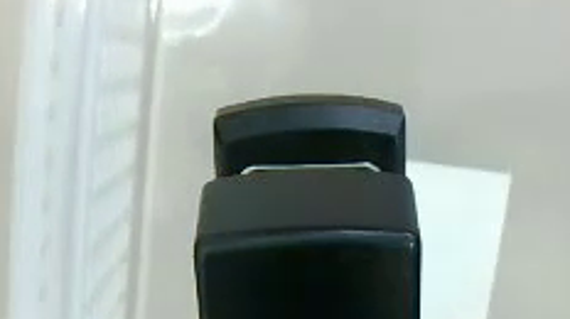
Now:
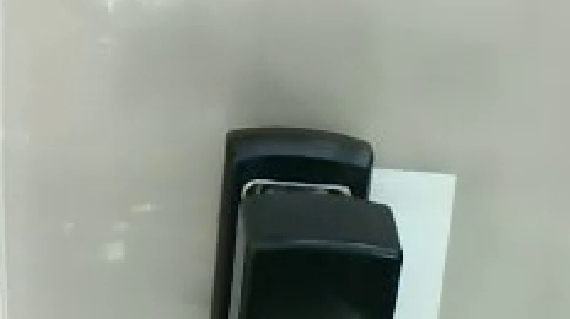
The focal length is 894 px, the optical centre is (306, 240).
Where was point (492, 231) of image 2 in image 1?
[537, 223]
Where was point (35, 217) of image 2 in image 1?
[178, 188]
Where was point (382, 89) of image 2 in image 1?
[457, 104]
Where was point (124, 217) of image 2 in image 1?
hidden
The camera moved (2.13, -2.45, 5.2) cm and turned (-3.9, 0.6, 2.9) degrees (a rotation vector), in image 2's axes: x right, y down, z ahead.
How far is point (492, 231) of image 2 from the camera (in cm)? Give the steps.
In image 1: (537, 223)
Lens distortion: small
With the camera's turn undone = (537, 223) rotated by (3.9, -0.6, -2.9) degrees = (525, 151)
Disparity in y = 151 - 231 = -80 px
Pixels from centre = 151 - 240 = -89 px
Depth = (focal length * move down - pixels from centre * move ahead) / disparity = (894 * (-2.45) - (-89) * 5.2) / (-80) = (-2190.3 - (-462.8)) / (-80) = -1727.5 / (-80) = 21.6 cm
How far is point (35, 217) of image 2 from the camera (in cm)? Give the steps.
In image 1: (178, 188)
Lens distortion: too large to triangulate
Depth ≈ 19.6 cm
